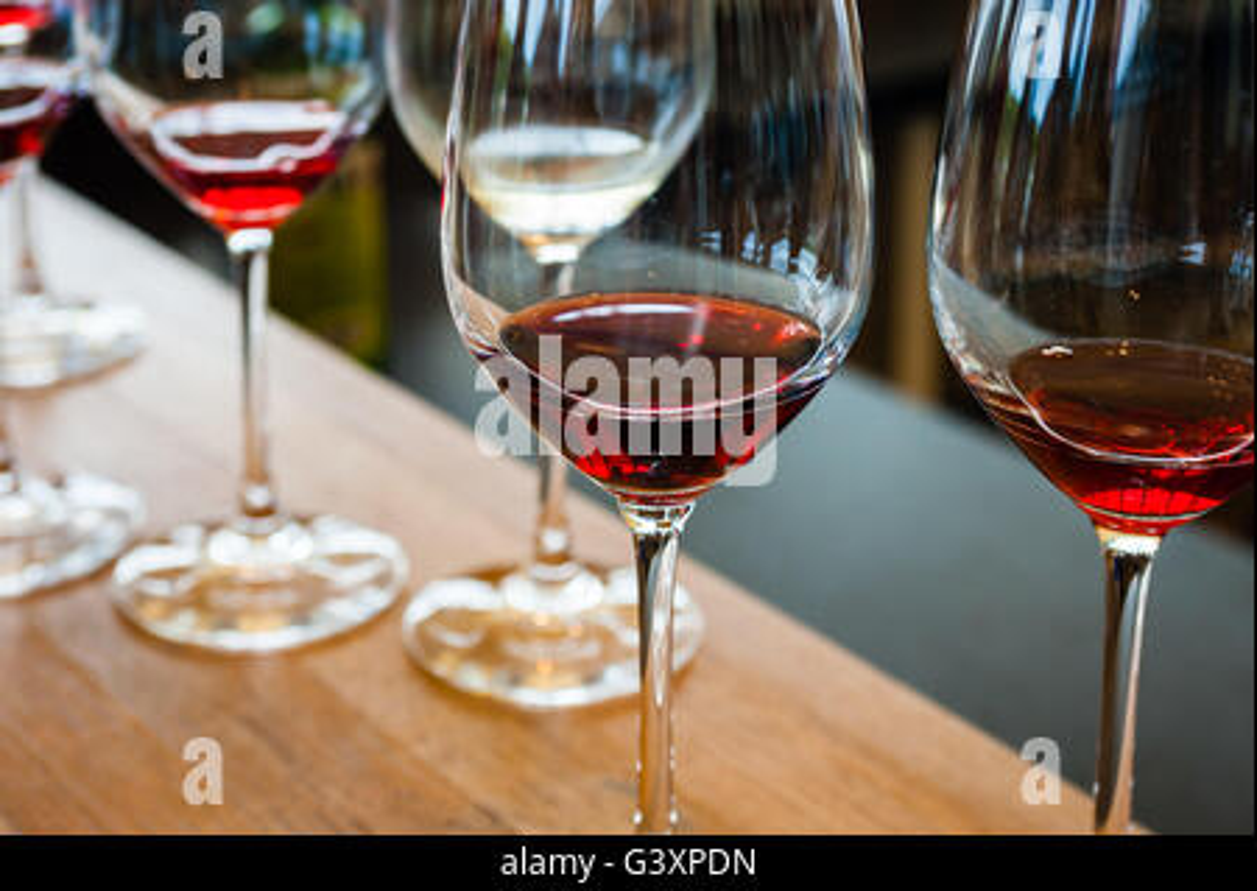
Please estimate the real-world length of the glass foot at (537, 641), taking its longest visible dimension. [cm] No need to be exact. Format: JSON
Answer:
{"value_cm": 8}
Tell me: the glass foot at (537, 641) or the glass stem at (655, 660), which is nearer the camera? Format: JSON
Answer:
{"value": "glass stem"}
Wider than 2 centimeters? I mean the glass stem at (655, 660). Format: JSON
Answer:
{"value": false}
